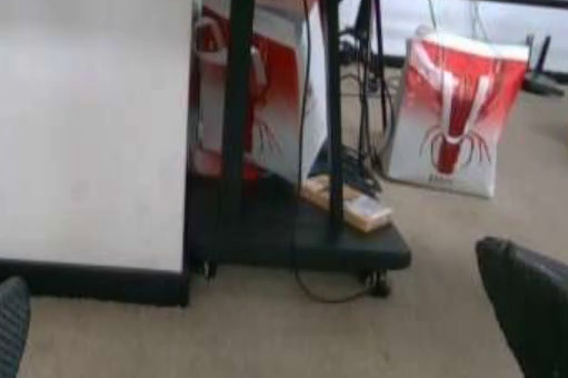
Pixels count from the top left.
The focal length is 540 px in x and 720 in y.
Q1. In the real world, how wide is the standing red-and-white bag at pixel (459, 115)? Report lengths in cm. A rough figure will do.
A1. 27

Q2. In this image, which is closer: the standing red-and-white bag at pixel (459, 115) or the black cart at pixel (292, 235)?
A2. black cart

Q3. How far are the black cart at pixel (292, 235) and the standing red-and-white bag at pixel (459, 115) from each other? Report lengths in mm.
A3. 664

